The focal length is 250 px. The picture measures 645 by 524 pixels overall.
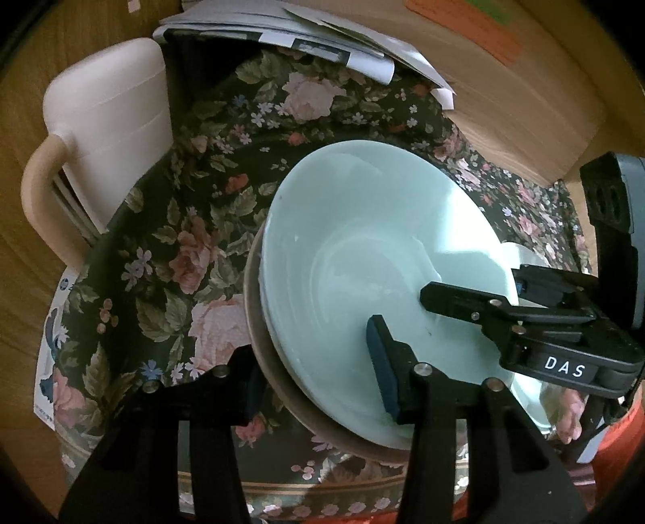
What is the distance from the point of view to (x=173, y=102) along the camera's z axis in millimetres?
172

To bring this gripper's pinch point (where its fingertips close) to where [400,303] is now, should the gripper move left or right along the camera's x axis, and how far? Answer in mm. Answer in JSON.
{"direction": "right", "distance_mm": 46}

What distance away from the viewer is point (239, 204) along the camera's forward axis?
0.185 metres

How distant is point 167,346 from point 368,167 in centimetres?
16.8

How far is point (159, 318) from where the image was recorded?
0.444 feet

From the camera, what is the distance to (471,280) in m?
0.138

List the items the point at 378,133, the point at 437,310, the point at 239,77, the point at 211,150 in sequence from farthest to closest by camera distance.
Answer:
the point at 378,133 → the point at 211,150 → the point at 239,77 → the point at 437,310

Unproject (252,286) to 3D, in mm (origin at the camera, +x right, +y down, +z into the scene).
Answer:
(-25, 10, 86)

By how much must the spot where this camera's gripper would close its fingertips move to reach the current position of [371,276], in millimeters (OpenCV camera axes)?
(28, -25, 8)

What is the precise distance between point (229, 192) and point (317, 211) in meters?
0.112

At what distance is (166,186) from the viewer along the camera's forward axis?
0.411ft

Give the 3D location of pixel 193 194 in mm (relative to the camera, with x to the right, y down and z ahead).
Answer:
(-102, -52, 173)

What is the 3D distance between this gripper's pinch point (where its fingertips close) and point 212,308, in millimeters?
67

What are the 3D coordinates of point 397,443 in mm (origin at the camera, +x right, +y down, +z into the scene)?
(26, 63, 64)

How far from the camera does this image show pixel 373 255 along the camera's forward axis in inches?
5.68

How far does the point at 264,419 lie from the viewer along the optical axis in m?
0.114

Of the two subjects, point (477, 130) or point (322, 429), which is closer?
point (322, 429)

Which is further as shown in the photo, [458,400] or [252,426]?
[252,426]

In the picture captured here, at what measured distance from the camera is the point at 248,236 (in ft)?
0.558

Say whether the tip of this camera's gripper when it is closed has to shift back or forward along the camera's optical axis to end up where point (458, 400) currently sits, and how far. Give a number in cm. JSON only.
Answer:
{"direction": "back", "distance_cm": 7.0}

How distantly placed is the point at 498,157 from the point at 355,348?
0.510 metres

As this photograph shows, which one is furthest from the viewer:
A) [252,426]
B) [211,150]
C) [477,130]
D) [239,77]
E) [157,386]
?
[477,130]

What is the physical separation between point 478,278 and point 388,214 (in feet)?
0.239

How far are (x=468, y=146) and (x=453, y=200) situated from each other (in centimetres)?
31.7

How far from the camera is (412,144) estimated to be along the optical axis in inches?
11.95

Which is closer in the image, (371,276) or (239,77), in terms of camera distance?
(371,276)

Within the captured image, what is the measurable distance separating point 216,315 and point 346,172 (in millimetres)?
110
